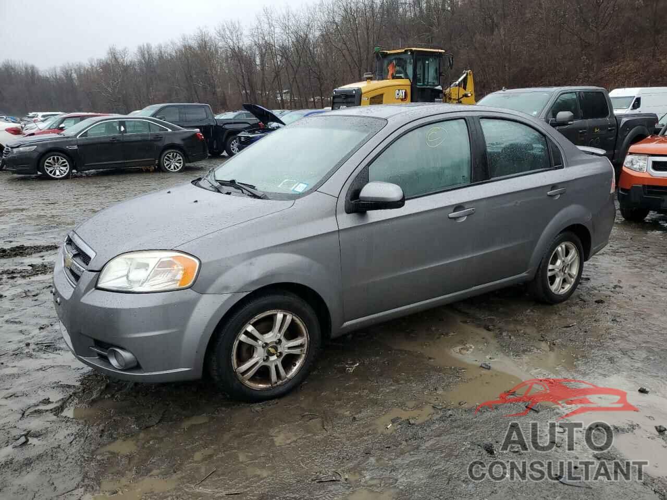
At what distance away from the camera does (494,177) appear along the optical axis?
13.4ft

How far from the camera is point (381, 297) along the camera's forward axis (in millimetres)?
3562

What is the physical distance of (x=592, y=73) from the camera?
122 ft

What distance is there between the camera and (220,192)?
3723 mm

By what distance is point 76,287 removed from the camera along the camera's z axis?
3.01 metres

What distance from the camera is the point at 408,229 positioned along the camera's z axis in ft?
11.7

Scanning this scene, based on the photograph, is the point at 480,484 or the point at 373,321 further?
the point at 373,321

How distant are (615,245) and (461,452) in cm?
509

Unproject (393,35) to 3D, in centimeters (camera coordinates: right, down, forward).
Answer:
(562, -2008, 5050)

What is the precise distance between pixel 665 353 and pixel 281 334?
2.74 metres

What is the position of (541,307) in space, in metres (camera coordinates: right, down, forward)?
(1.80, 0.50, 4.68)

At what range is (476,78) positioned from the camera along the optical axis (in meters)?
42.9

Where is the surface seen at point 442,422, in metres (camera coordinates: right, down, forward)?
(0.61, 0.96, 3.02)

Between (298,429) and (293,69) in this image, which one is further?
(293,69)

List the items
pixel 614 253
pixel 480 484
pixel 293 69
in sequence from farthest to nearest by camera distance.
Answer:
pixel 293 69 > pixel 614 253 > pixel 480 484

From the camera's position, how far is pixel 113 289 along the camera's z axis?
9.41ft

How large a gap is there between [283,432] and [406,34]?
52.6m

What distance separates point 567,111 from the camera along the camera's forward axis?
9539mm

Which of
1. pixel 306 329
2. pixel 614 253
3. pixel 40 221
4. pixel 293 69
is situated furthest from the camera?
pixel 293 69

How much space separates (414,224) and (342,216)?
21.7 inches

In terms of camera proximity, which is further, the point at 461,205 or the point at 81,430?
the point at 461,205

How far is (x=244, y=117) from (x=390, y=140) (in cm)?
1727

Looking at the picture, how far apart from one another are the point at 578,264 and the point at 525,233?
2.90 feet
